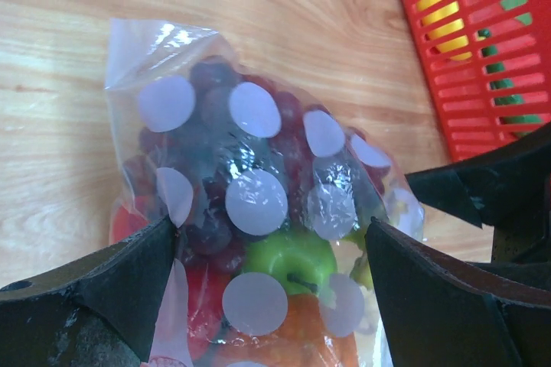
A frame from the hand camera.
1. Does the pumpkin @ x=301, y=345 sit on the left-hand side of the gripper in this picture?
No.
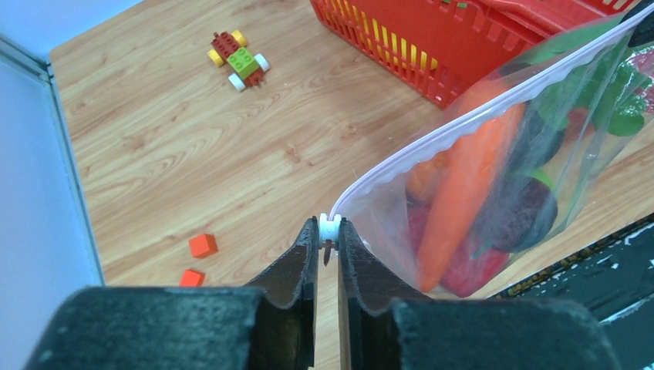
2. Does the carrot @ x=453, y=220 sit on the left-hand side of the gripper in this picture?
No.
